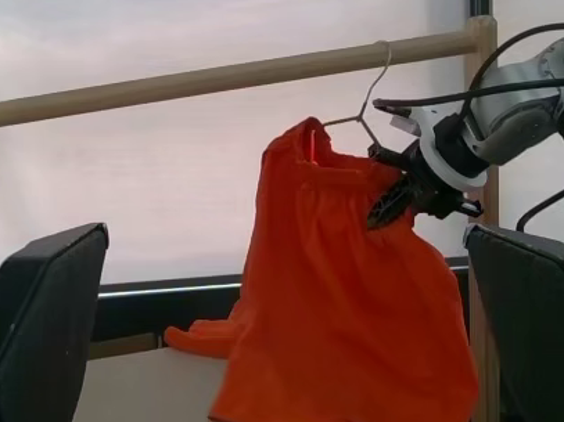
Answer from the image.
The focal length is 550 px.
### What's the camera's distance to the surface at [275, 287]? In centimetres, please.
~59.6 cm

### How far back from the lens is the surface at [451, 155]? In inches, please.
~18.8 in

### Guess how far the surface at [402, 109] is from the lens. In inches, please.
~20.6 in

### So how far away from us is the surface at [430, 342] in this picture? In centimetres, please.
~55.5 cm

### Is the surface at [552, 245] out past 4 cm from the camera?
Yes

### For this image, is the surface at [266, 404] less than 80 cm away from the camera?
Yes

